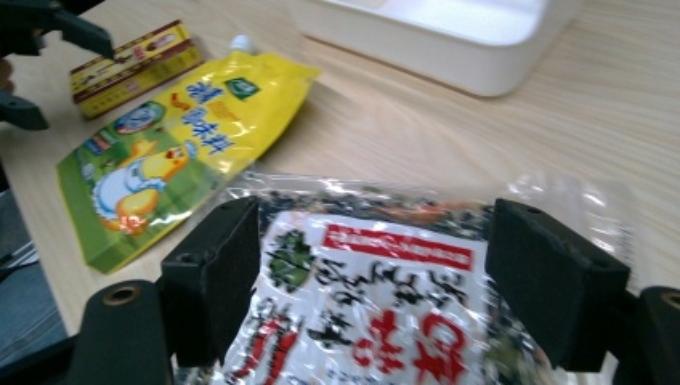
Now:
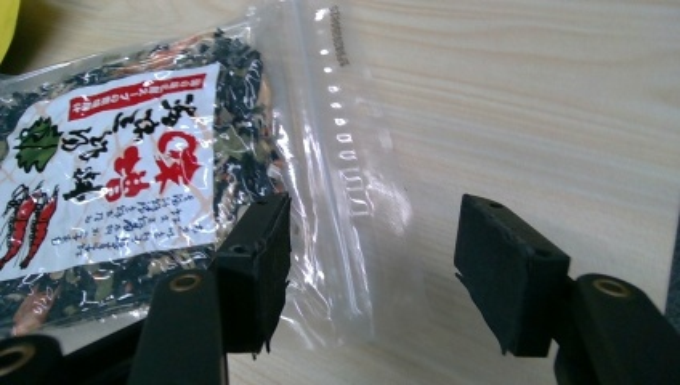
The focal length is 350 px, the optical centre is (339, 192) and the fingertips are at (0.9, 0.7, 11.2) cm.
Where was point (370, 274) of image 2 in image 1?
out of view
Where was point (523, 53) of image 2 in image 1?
out of view
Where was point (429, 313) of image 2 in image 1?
out of view
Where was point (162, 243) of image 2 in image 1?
out of view
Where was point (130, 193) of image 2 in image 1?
[383, 368]
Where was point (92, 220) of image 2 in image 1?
[335, 377]
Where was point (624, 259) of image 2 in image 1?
out of view
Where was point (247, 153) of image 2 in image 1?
[518, 374]
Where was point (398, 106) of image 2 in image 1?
out of view
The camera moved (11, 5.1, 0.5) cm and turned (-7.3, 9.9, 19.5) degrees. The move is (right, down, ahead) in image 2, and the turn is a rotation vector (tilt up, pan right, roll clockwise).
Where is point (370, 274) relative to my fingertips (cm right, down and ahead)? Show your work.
Match in image 1: out of view, so can't triangulate
Depth ≈ 13.9 cm
Right of the camera = (x - centre x) * depth / focal length = (370 - 339) * 13.9 / 350 = 1.2 cm
Down from the camera = (y - centre y) * depth / focal length = (274 - 192) * 13.9 / 350 = 3.3 cm
From the fingertips = (right, down, depth) - fingertips = (1.2, 3.3, 13.9) - (0.9, 0.7, 11.2) = (0.3, 2.6, 2.7) cm
Would closing now pinch that exact spot? no
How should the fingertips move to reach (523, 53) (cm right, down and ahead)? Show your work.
Match in image 1: out of view, so can't triangulate
Depth ≈ 15.9 cm
Right of the camera = (x - centre x) * depth / focal length = (523 - 339) * 15.9 / 350 = 8.4 cm
Down from the camera = (y - centre y) * depth / focal length = (53 - 192) * 15.9 / 350 = -6.3 cm
From the fingertips = (right, down, depth) - fingertips = (8.4, -6.3, 15.9) - (0.9, 0.7, 11.2) = (7.5, -7.0, 4.7) cm
Would closing now pinch that exact spot? no
